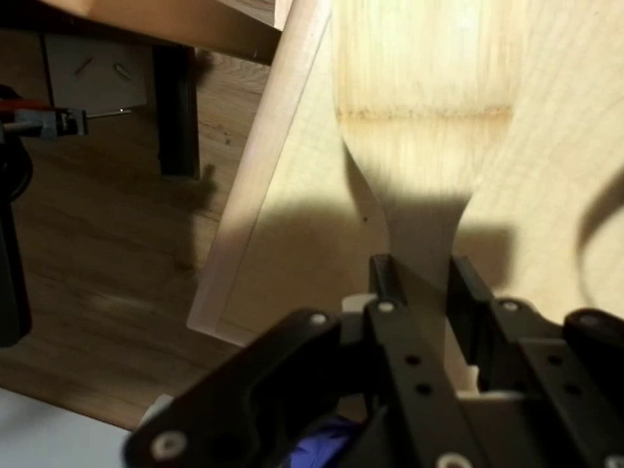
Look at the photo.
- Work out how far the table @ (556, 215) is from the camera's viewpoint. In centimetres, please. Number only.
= 31.9
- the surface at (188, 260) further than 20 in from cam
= Yep.
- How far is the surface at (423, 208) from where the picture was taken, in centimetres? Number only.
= 16.9
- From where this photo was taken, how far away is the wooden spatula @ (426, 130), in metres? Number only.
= 0.162
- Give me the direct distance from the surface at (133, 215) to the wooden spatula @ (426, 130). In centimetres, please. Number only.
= 112.6
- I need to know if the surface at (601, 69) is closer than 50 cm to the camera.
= Yep.
